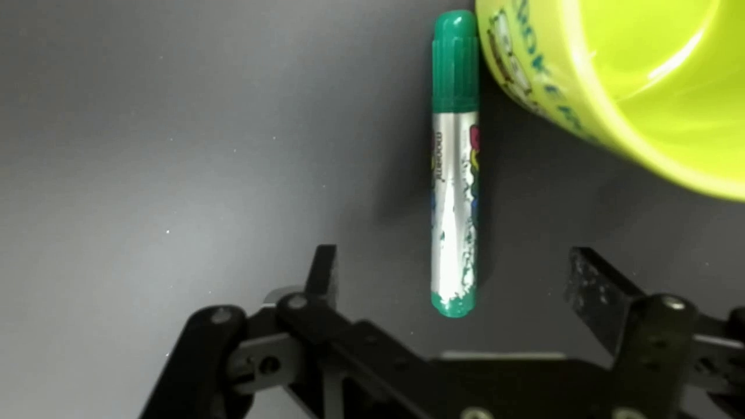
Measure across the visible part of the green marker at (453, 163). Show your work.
Actual size: about 1.8 cm
Edges: (431, 163), (478, 164)
Apparent size = sqrt((478 - 431)^2 + (164 - 163)^2) = 47 px
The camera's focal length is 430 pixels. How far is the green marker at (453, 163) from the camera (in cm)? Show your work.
Distance = focal length * actual size / apparent size = 430 * 1.8 / 47 = 16.5 cm
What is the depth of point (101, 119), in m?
0.180
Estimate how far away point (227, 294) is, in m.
0.208
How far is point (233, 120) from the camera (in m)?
0.177
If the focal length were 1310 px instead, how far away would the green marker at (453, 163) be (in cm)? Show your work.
Distance = focal length * actual size / apparent size = 1310 * 1.8 / 47 = 50.2 cm
